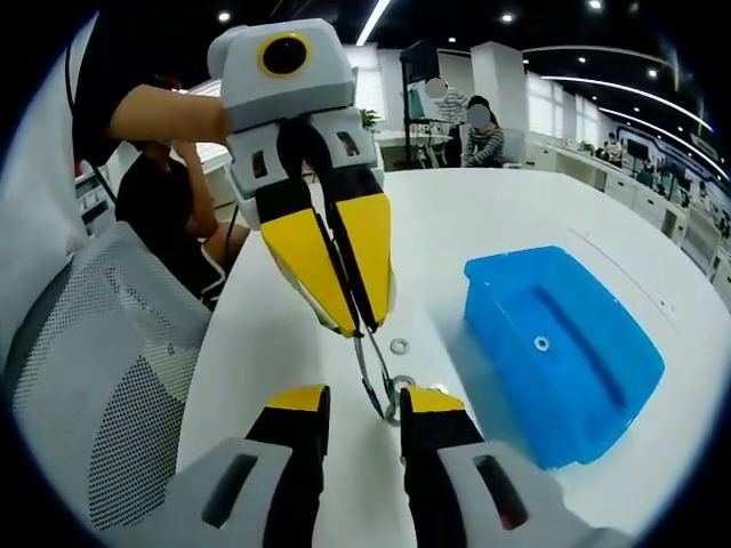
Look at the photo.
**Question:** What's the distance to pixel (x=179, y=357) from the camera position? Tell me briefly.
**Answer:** The z-distance from the camera to pixel (x=179, y=357) is 19.0cm.

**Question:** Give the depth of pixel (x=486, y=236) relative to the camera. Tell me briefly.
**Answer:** The image puts pixel (x=486, y=236) at a depth of 31.1cm.

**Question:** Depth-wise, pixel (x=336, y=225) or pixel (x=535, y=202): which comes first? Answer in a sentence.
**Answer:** Of pixel (x=336, y=225) and pixel (x=535, y=202), the shallower in depth is pixel (x=336, y=225).

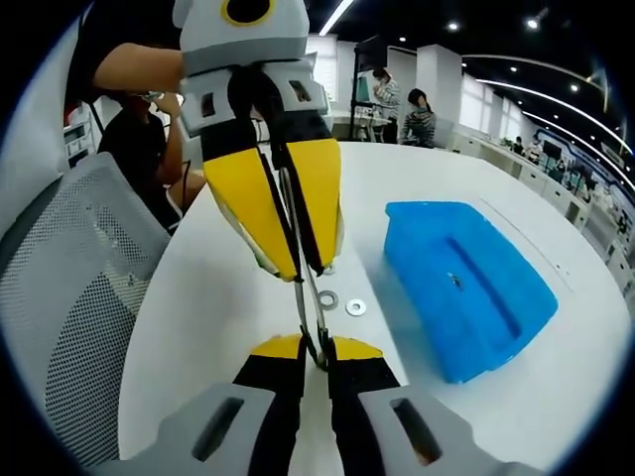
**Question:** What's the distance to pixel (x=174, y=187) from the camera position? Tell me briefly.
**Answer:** The z-distance from the camera to pixel (x=174, y=187) is 57.6cm.

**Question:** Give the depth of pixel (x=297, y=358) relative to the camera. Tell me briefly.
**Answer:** The image puts pixel (x=297, y=358) at a depth of 7.9cm.

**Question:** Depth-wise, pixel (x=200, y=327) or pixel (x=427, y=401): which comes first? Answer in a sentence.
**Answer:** Of pixel (x=200, y=327) and pixel (x=427, y=401), the shallower in depth is pixel (x=427, y=401).

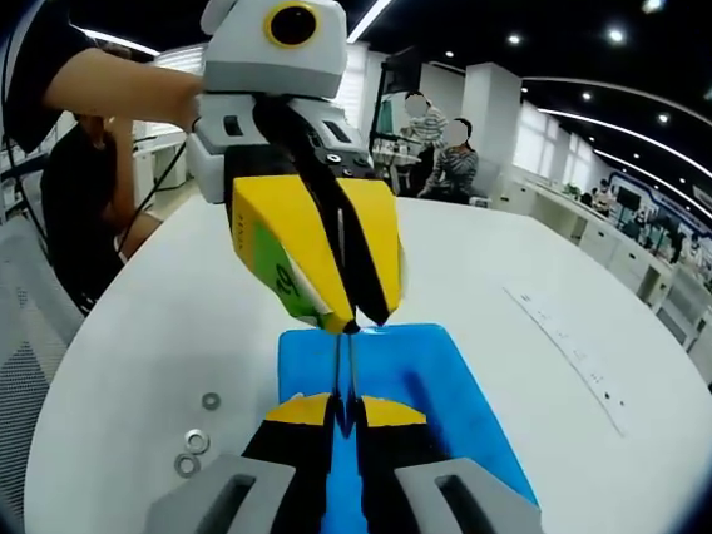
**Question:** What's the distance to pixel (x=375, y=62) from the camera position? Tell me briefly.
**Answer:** The z-distance from the camera to pixel (x=375, y=62) is 343.3cm.

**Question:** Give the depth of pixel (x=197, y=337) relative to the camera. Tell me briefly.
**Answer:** The image puts pixel (x=197, y=337) at a depth of 20.8cm.

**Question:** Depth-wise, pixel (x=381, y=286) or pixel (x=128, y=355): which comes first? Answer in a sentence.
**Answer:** Of pixel (x=381, y=286) and pixel (x=128, y=355), the shallower in depth is pixel (x=381, y=286).

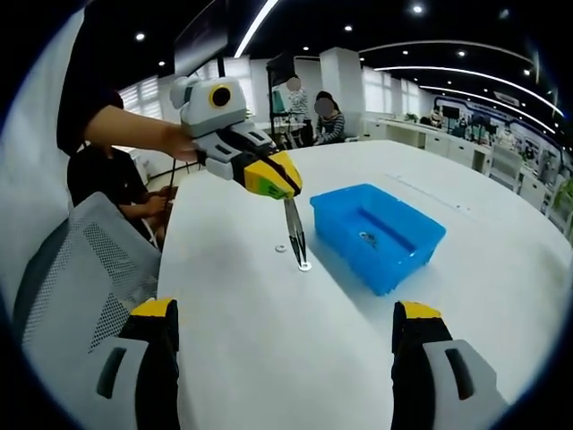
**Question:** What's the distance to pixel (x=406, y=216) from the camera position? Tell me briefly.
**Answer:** The z-distance from the camera to pixel (x=406, y=216) is 23.9cm.

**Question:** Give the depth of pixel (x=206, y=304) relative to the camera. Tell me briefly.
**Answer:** The image puts pixel (x=206, y=304) at a depth of 18.7cm.

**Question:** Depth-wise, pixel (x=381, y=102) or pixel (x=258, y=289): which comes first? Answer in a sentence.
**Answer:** Of pixel (x=381, y=102) and pixel (x=258, y=289), the shallower in depth is pixel (x=258, y=289).

